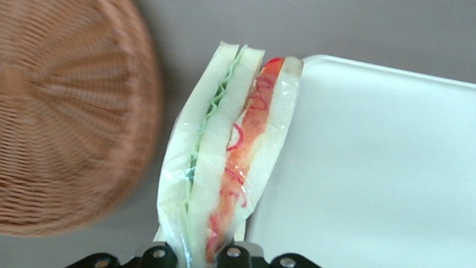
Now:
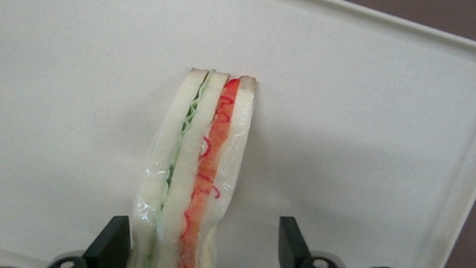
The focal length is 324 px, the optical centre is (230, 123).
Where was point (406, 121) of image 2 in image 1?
out of view
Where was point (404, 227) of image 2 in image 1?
out of view
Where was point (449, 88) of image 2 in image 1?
out of view
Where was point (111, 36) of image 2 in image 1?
[379, 130]
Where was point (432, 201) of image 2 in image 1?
out of view
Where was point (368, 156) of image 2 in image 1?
out of view
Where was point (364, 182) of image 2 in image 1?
out of view
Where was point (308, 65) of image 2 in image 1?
out of view
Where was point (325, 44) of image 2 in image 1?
out of view
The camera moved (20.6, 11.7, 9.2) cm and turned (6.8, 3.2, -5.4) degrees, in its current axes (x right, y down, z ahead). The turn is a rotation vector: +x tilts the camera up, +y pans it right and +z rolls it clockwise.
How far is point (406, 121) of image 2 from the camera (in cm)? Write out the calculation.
Match in image 1: out of view, so can't triangulate
Depth ≈ 22.5 cm
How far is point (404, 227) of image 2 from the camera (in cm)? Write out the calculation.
Match in image 1: out of view, so can't triangulate
Depth ≈ 23.9 cm
